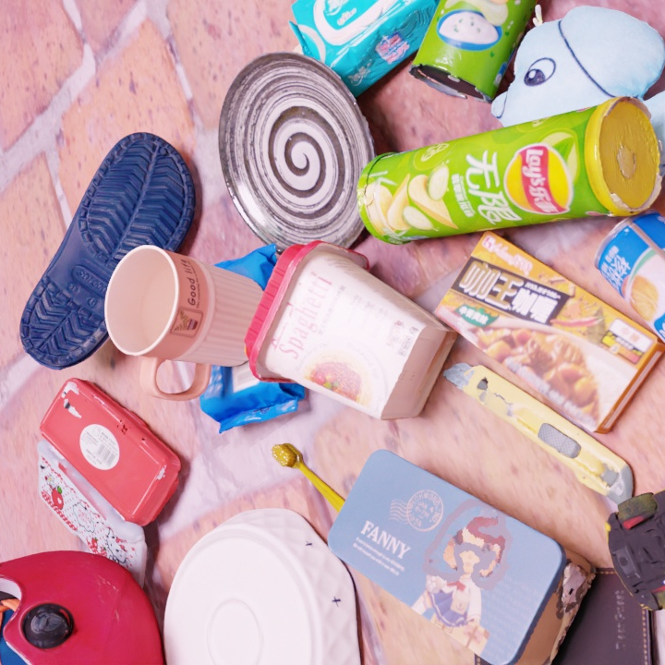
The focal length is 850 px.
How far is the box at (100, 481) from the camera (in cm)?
85.2
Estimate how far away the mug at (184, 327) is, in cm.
67.7
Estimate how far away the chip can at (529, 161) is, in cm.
58.7
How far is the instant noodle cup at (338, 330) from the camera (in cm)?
64.5
